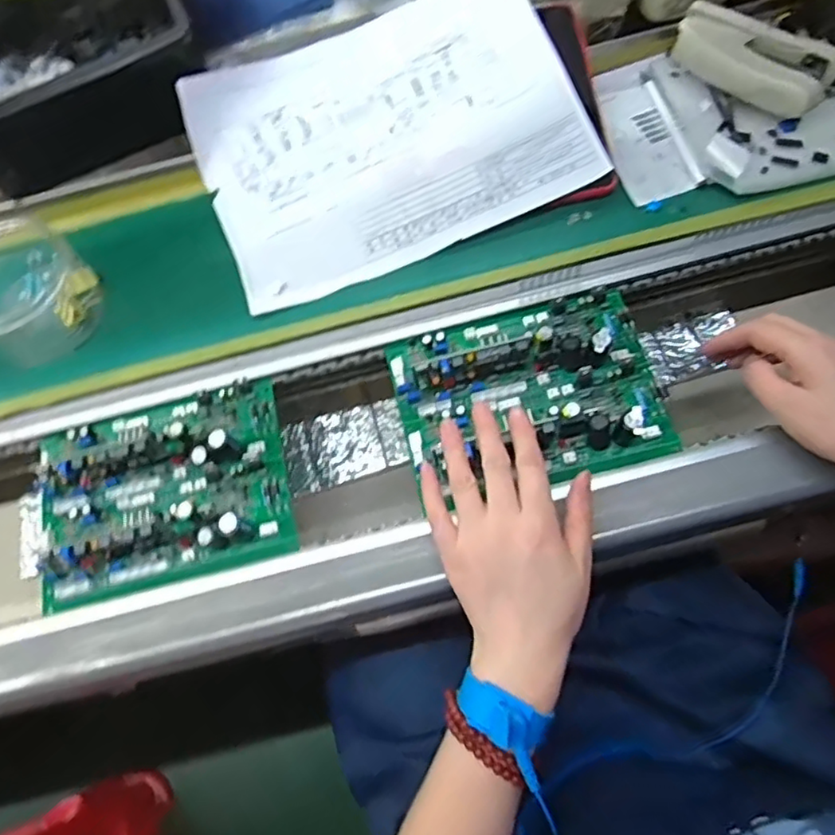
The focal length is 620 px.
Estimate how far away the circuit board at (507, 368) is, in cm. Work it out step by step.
Edges: (402, 430), (650, 368)
Actual size ≈ 17.7 cm
Size in pixels = sqrt((650 - 402)^2 + (430 - 368)^2) = 256 px
Distance = focal length * actual size / size in pixels = 620 * 17.7 / 256 = 42.9 cm
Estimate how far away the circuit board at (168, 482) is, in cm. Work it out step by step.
Edges: (42, 529), (286, 467)
Actual size ≈ 17.4 cm
Size in pixels = sqrt((286 - 42)^2 + (529 - 467)^2) = 252 px
Distance = focal length * actual size / size in pixels = 620 * 17.4 / 252 = 42.8 cm
